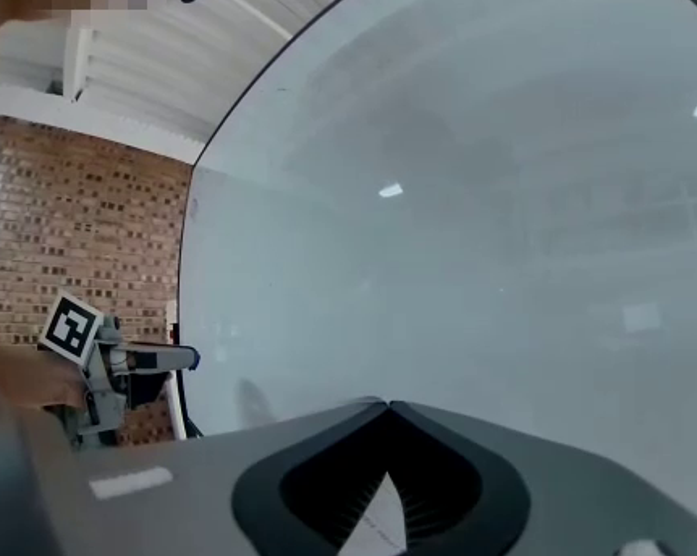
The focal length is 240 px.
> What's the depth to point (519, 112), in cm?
Around 12.4 cm.
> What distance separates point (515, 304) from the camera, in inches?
Around 4.8 in.
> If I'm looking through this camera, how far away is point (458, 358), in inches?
Around 5.7 in.
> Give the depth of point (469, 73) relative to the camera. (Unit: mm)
Around 150 mm.
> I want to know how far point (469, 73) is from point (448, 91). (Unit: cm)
Around 2.4 cm.
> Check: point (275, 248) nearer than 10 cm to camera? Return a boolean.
False
